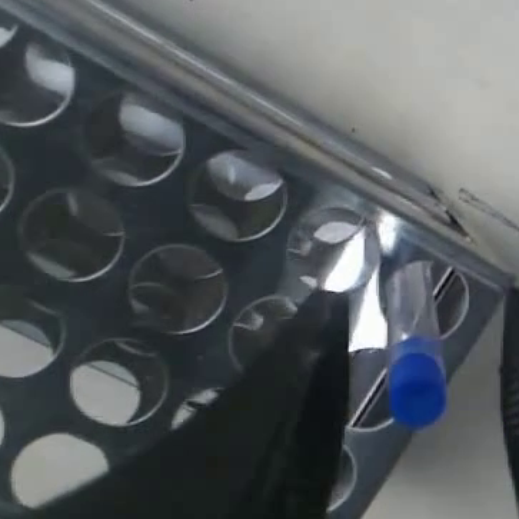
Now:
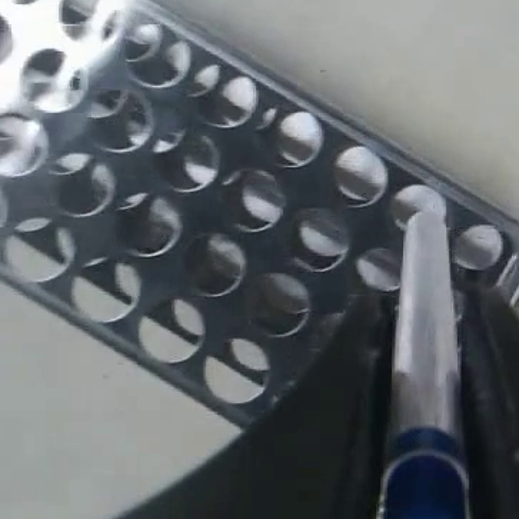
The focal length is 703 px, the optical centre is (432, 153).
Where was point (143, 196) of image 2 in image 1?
out of view
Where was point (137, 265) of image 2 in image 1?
out of view
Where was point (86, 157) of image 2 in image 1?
out of view
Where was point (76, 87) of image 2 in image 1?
out of view
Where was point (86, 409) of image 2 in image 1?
out of view
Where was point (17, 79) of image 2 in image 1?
out of view
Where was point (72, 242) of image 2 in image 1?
out of view
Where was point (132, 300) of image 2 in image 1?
out of view
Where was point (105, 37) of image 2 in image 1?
out of view
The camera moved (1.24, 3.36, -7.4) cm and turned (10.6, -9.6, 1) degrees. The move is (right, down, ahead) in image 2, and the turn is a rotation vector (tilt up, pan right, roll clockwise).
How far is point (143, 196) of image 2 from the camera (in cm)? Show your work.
Same point in image 1: out of view, so can't triangulate
Depth by eye: about 24.3 cm
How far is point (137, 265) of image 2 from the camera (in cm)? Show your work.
Same point in image 1: out of view, so can't triangulate
Depth by eye: about 24.2 cm
